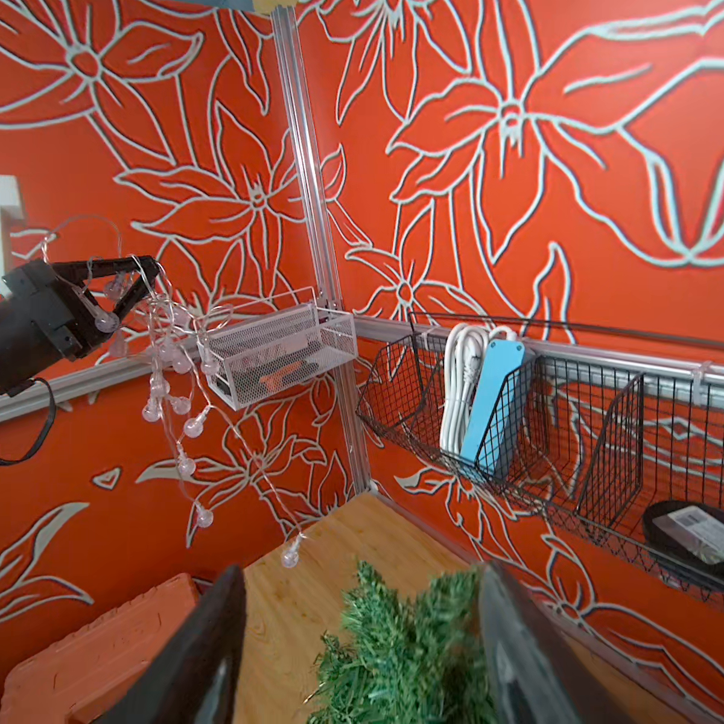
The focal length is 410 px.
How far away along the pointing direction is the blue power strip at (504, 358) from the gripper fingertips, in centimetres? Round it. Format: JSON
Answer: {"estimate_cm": 38}
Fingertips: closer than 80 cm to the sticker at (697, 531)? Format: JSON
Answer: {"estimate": true}
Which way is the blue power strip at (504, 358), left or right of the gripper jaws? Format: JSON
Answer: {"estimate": "right"}
